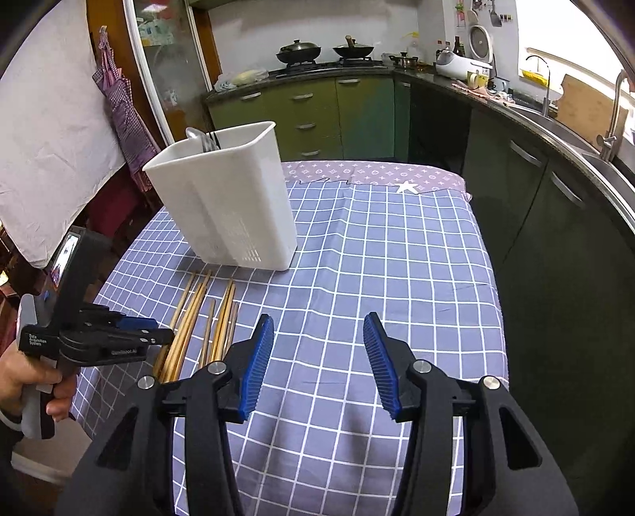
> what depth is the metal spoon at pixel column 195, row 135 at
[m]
0.217 metres
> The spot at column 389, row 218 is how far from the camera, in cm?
32.3 centimetres
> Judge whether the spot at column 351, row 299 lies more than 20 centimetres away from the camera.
yes
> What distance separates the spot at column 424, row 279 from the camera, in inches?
9.9 inches
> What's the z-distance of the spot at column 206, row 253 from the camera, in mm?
294 millimetres
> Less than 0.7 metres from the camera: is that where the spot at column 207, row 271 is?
yes
